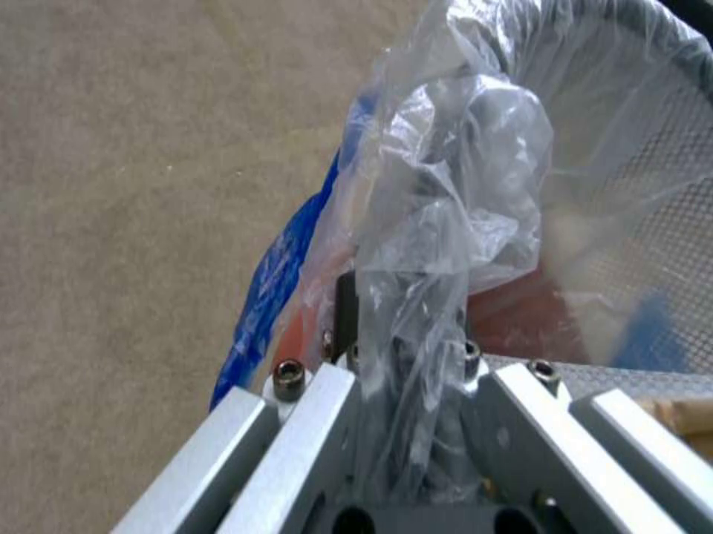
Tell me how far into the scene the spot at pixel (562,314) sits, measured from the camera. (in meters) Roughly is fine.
0.22 m
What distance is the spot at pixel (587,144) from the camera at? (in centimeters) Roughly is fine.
17 cm
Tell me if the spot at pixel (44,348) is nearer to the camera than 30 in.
Yes
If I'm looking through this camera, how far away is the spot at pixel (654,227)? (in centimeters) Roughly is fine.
18 cm
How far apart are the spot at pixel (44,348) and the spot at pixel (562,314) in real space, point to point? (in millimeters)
455 mm
